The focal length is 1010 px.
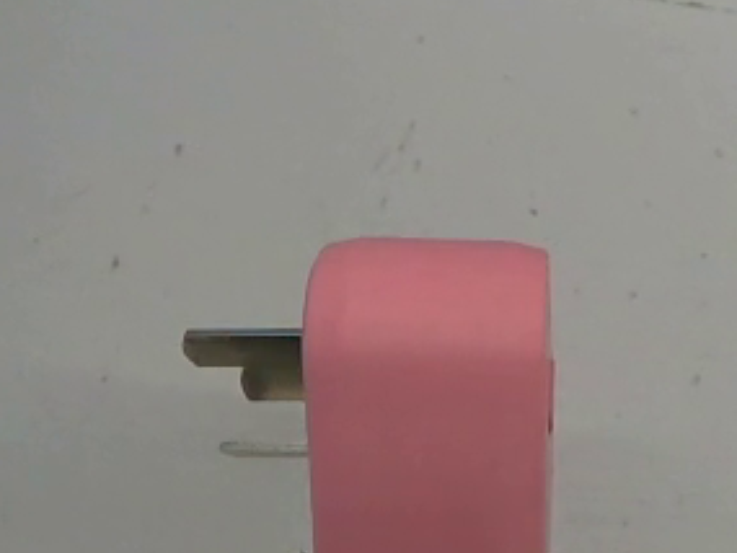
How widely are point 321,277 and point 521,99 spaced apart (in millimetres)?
369

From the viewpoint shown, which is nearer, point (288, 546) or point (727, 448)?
point (288, 546)

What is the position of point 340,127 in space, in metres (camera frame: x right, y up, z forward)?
(-0.011, 0.064, 0.460)

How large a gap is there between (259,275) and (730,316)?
0.20 m

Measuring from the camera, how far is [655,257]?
42.7 cm

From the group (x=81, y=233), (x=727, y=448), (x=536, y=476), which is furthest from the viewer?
(x=81, y=233)

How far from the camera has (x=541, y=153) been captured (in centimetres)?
45.7

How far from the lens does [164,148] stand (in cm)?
44.9

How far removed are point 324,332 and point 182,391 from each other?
27.3cm

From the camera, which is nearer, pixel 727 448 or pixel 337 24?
pixel 727 448

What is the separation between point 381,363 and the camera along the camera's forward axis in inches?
4.66

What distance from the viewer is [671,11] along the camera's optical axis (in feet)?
1.69

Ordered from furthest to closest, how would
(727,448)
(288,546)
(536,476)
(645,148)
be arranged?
(645,148) > (727,448) > (288,546) > (536,476)

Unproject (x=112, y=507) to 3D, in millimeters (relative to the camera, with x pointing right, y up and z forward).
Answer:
(-88, -81, 357)

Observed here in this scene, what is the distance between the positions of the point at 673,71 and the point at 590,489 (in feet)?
0.75

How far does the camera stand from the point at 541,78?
0.48 metres

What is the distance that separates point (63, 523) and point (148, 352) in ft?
0.23

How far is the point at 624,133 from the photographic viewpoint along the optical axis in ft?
1.53

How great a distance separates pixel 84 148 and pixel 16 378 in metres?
0.11

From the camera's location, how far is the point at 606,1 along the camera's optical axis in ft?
1.69

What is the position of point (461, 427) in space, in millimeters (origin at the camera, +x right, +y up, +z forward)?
(11, -18, 118)

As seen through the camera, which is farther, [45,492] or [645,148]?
[645,148]

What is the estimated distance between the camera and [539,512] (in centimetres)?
12.0
